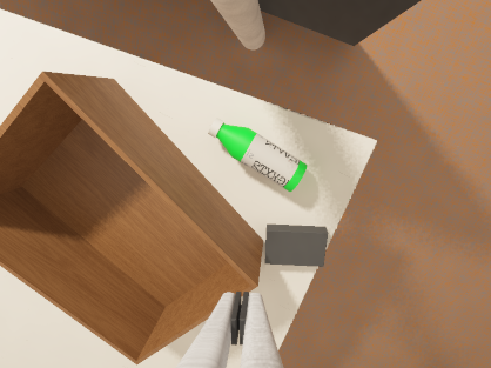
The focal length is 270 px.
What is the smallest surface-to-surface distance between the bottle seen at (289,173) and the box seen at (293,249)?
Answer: approx. 8 cm
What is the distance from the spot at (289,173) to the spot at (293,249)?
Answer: approx. 16 cm
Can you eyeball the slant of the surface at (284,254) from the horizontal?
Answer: approx. 0 degrees
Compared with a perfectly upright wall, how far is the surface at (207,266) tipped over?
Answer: approx. 90 degrees
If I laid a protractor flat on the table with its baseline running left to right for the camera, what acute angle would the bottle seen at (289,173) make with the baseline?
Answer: approx. 30 degrees
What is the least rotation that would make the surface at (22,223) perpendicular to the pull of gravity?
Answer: approx. 90 degrees
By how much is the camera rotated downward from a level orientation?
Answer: approx. 71 degrees
